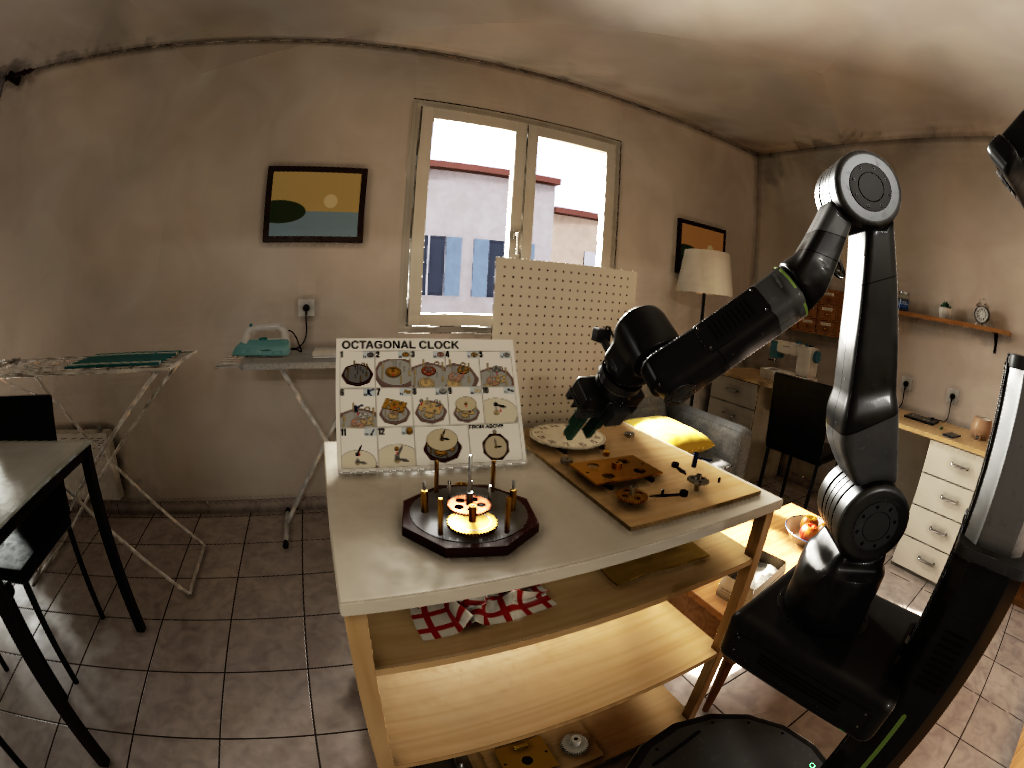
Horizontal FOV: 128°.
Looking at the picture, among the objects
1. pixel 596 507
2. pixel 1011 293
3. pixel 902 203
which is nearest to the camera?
pixel 596 507

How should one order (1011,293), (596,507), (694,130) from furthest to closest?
(694,130)
(1011,293)
(596,507)

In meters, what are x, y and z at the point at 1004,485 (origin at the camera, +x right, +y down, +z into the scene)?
(0.550, 0.113, 0.290)

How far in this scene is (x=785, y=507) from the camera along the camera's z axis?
164.6 centimetres

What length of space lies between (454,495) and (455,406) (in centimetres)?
25.8

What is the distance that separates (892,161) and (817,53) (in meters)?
1.201

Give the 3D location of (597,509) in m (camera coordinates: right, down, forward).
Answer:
(0.161, 0.236, 0.832)

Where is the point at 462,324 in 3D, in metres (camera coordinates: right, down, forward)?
(-0.261, -0.314, 2.404)

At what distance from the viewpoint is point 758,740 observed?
2.495ft

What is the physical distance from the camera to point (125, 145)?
1.475 meters

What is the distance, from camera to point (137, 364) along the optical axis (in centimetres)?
122.6

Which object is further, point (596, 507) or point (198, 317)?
point (198, 317)

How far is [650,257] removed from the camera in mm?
2807

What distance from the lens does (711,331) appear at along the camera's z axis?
1.719 ft

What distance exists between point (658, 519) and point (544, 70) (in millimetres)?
2467

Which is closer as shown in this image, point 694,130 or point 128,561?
point 128,561

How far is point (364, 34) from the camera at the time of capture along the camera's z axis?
68.60 inches

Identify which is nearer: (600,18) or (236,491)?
(600,18)

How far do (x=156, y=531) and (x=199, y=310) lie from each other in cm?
114.9

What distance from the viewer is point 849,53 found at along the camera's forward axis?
1294 mm

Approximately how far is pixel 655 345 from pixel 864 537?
15.59 inches

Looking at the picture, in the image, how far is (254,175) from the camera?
5.949ft

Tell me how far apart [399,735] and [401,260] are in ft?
6.676
